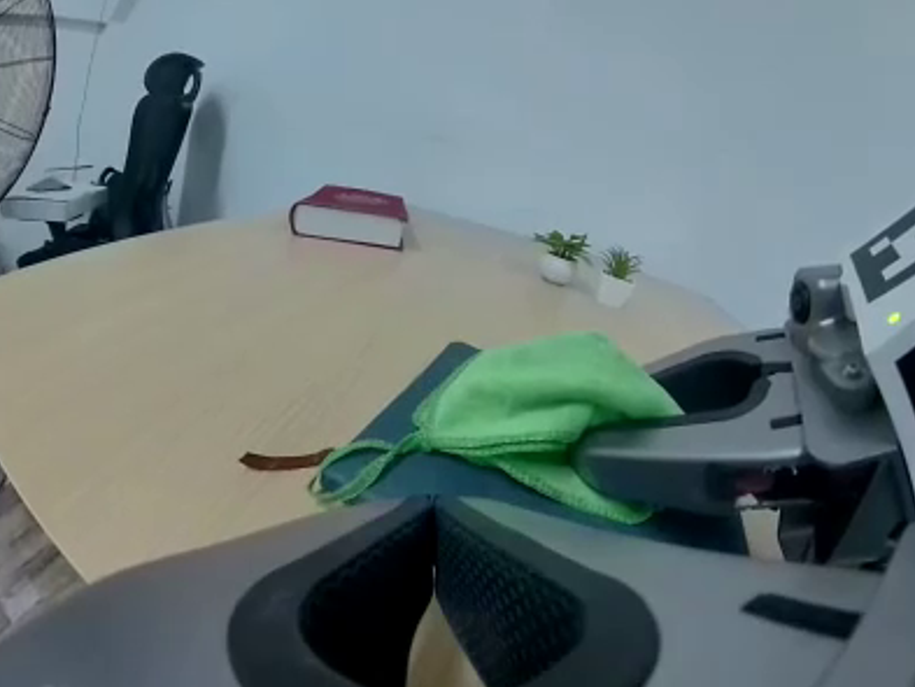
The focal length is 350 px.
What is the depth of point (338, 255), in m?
0.463
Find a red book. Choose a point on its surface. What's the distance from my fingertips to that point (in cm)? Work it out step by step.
Where the fingertips would meet: pixel (453, 480), depth: about 11.0 cm
Red book: pixel (345, 215), depth: about 50.5 cm
Forward = object depth - fingertip depth = 50.5 - 11.0 = 39.5 cm
Right of the fingertips: about -13.2 cm
Down from the fingertips: about -20.8 cm
Straight-line distance = sqrt(forward^2 + right^2 + down^2) = sqrt(39.5^2 + (-13.2)^2 + (-20.8)^2) = 46.6 cm
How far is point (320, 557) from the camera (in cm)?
6.7
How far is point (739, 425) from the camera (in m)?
0.102
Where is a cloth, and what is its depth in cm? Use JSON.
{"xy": [511, 411], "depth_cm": 15.5}
